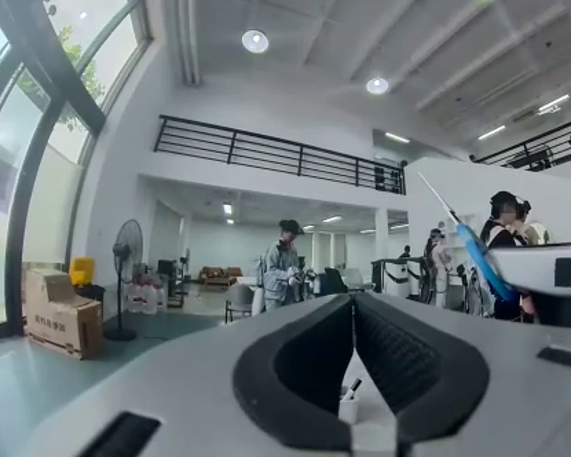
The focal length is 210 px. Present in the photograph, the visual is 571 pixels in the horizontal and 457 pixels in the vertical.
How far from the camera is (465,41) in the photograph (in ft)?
7.82

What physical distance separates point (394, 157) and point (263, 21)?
566.5cm

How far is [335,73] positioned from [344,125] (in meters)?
1.61

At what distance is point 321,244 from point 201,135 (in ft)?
19.48

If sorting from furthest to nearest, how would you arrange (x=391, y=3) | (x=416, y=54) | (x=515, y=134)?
(x=515, y=134)
(x=416, y=54)
(x=391, y=3)

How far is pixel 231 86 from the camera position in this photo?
4.33 metres

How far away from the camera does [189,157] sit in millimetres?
3887

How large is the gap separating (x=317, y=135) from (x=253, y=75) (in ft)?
7.43

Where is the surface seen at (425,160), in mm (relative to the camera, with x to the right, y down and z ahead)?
(3333, -1583, 4019)

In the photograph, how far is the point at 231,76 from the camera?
14.199 ft

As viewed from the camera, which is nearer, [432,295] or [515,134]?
[432,295]

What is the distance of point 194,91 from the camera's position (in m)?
4.17

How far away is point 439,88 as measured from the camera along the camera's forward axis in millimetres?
3941

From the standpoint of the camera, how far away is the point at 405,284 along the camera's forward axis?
369.9 cm

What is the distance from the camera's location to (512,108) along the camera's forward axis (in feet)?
11.08

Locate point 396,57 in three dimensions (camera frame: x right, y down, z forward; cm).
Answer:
(257.8, -430.3, 355.3)

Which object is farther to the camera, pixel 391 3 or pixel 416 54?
pixel 416 54

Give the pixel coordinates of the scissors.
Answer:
[471,244]
